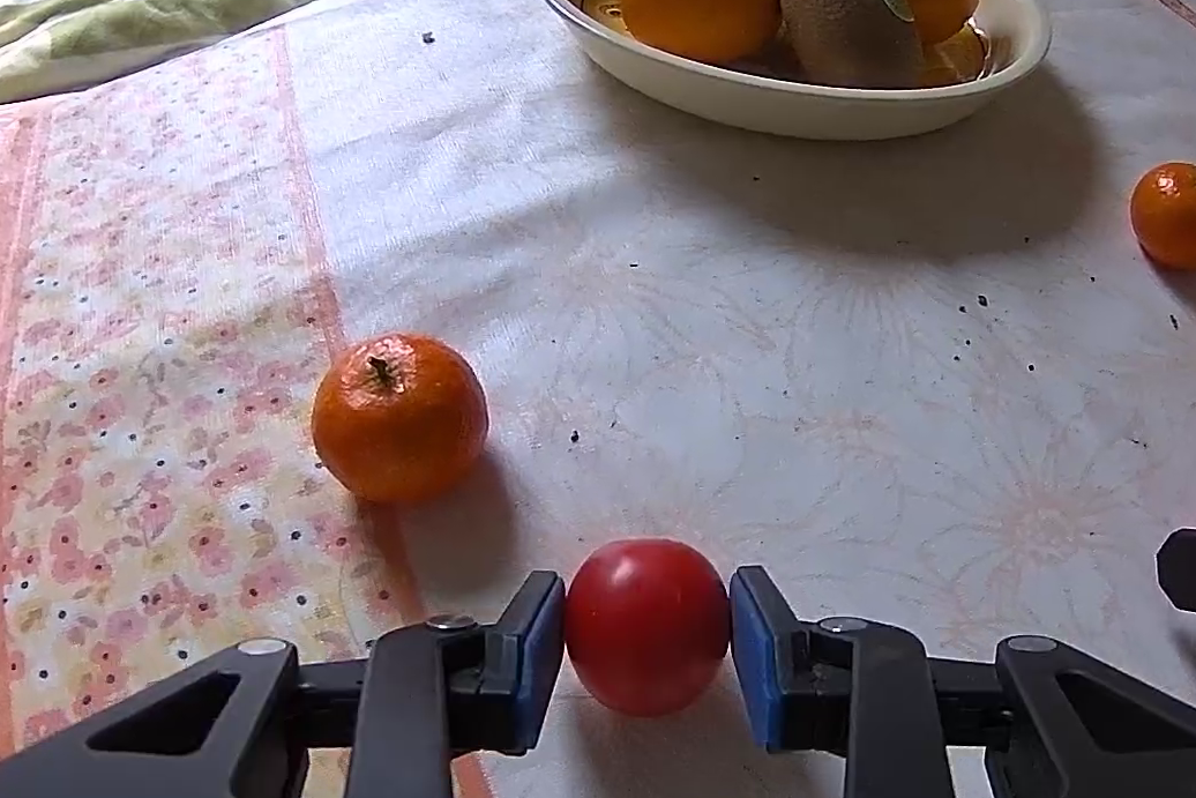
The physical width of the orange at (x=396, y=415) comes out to 3.9 cm.
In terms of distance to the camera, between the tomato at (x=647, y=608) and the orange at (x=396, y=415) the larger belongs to the orange.
